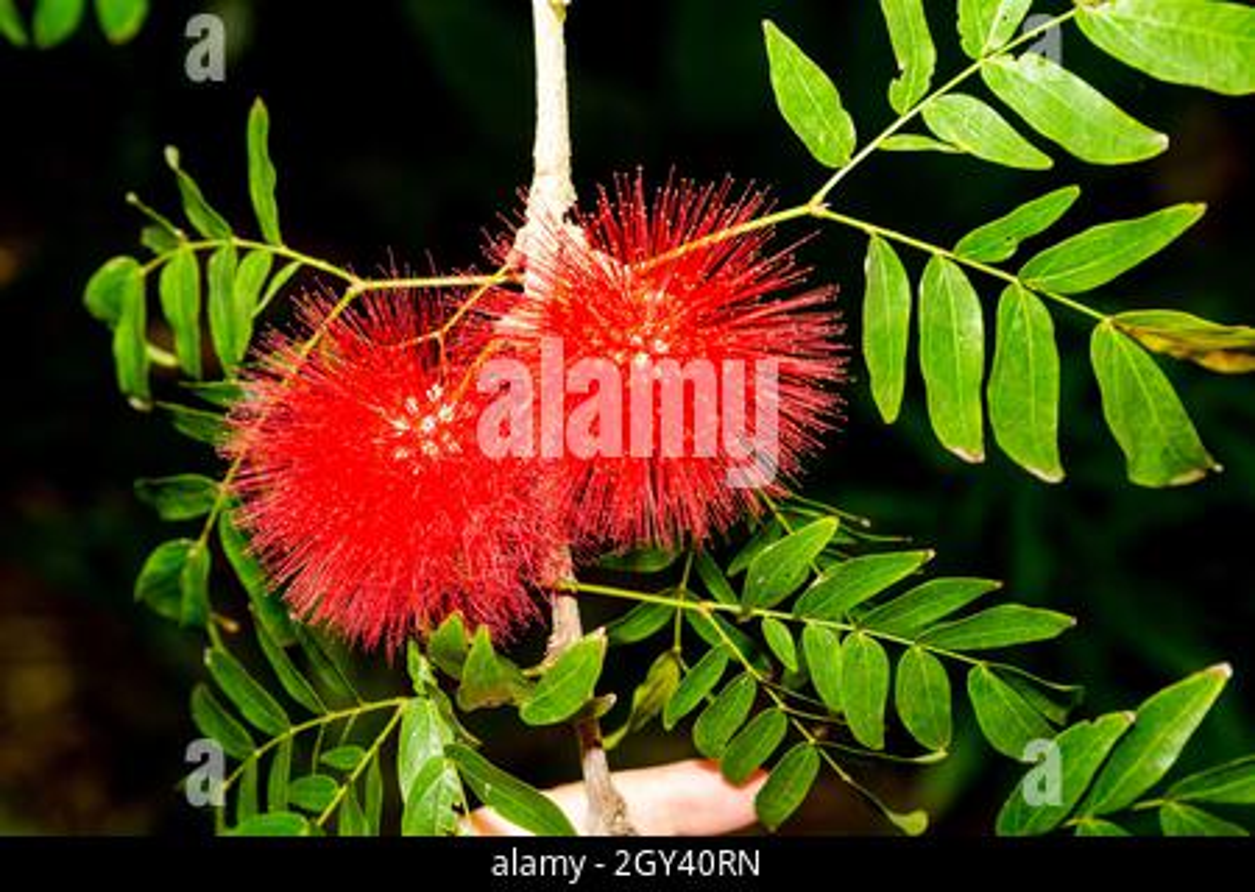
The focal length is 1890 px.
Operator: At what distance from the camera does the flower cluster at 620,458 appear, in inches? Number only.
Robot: 12.7
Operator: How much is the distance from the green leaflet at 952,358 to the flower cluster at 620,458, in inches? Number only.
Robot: 2.3
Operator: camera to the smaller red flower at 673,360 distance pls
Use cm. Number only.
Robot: 31.9
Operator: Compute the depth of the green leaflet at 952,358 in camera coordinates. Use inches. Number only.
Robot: 12.4
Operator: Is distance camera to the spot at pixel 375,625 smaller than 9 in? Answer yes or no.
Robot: No
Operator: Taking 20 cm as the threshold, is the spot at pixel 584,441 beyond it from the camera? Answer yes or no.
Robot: Yes
